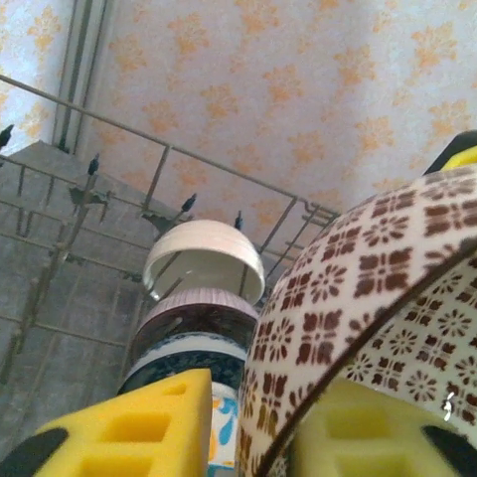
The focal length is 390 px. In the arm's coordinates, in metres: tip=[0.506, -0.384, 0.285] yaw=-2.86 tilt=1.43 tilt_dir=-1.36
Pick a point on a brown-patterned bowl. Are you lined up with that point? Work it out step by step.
Brown-patterned bowl: at (374, 270)
Spot straight below the gripper: (249, 384)
Error right in the image ≈ -0.002 m
Error up in the image ≈ -0.012 m (measured in the arm's xy plane; from this camera angle, the point appears above the landing spot)
Image right, in the arm's axes = (cos(yaw), sin(yaw)) = (cos(-2.86), sin(-2.86)) = (-0.961, -0.278)
Image up, in the arm's axes = (-sin(yaw), cos(yaw)) = (0.278, -0.961)
Move = error right · image right + error up · image up = -0.002 · (-0.961, -0.278) + (-0.012) · (0.278, -0.961) = (-0.001, 0.012) m
New position = tip + move = (0.506, -0.384) + (-0.001, 0.012) = (0.505, -0.372) m
Distance to move = √((-0.001)² + 0.012²) = 0.012 m
Lined up (within 0.02 m)? 0.012 < 0.02, so yes
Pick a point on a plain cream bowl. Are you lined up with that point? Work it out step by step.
Plain cream bowl: at (217, 245)
Spot straight below the gripper: (249, 384)
Error right in the image ≈ 0.023 m (measured in the arm's xy plane; from this camera angle, the point appears left of the landing spot)
Error up in the image ≈ 0.215 m
Image right, in the arm's axes = (cos(yaw), sin(yaw)) = (cos(-2.86), sin(-2.86)) = (-0.961, -0.278)
Image up, in the arm's axes = (-sin(yaw), cos(yaw)) = (0.278, -0.961)
Move = error right · image right + error up · image up = 0.023 · (-0.961, -0.278) + 0.215 · (0.278, -0.961) = (0.038, -0.213) m
New position = tip + move = (0.506, -0.384) + (0.038, -0.213) = (0.544, -0.597) m
Distance to move = √(0.038² + (-0.213)²) = 0.216 m
Lined up (within 0.02 m)? 0.216 ≥ 0.02, so no
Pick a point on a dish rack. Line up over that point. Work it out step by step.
Dish rack: at (38, 258)
Spot straight below the gripper: (249, 384)
Error right in the image ≈ -0.134 m
Error up in the image ≈ 0.272 m
Image right, in the arm's axes = (cos(yaw), sin(yaw)) = (cos(-2.86), sin(-2.86)) = (-0.961, -0.278)
Image up, in the arm's axes = (-sin(yaw), cos(yaw)) = (0.278, -0.961)
Move = error right · image right + error up · image up = -0.134 · (-0.961, -0.278) + 0.272 · (0.278, -0.961) = (0.204, -0.224) m
New position = tip + move = (0.506, -0.384) + (0.204, -0.224) = (0.710, -0.608) m
Distance to move = √(0.204² + (-0.224)²) = 0.303 m
Lined up already (within 0.02 m)? 0.303 ≥ 0.02, so no
